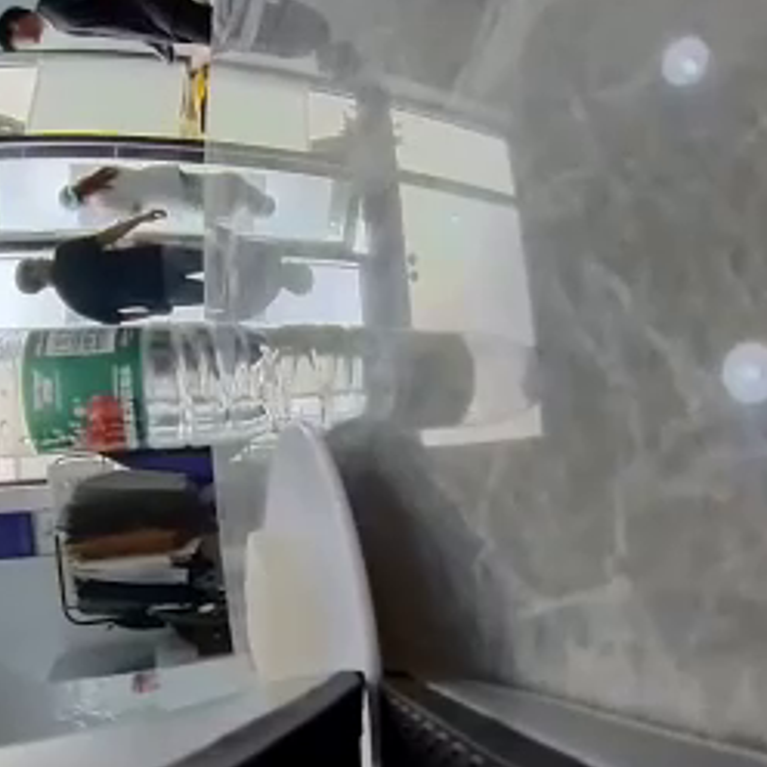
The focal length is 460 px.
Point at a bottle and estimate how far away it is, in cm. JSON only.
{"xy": [184, 385], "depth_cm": 21.7}
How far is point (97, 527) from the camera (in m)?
2.666
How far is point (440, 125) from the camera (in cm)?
10.3
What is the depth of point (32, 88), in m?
2.932
